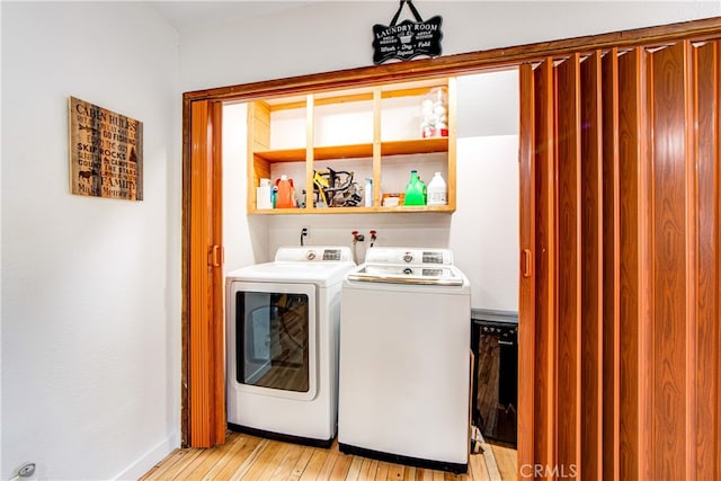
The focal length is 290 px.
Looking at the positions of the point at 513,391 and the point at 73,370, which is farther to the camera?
the point at 513,391

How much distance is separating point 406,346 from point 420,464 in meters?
0.68

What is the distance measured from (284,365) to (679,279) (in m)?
2.00

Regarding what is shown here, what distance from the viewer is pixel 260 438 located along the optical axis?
192cm

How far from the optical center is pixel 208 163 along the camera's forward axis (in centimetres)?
174

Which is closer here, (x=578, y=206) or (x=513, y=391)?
(x=578, y=206)

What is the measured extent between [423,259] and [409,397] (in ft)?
3.10

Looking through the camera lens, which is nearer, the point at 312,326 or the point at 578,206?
the point at 578,206

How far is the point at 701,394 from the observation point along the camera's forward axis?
3.66 ft

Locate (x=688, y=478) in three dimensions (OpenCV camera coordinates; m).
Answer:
(1.25, 0.90, 1.11)

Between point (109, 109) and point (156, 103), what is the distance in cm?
29

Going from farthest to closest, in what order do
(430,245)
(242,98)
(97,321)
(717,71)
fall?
(430,245) → (242,98) → (97,321) → (717,71)

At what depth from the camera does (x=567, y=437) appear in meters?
1.24

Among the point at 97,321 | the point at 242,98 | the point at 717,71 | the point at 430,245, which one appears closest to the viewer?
the point at 717,71

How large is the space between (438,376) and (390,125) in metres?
1.96

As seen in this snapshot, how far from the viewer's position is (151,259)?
64.3 inches

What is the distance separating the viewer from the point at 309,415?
1828 mm

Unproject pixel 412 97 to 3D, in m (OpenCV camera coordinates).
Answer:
(0.44, -1.20, 2.45)

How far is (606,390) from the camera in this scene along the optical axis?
3.94 feet

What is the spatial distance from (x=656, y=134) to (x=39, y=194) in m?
2.43

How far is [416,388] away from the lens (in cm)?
163

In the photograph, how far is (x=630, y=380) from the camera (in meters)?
1.16

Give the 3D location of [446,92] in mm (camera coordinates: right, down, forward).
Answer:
(665, -1138, 2254)
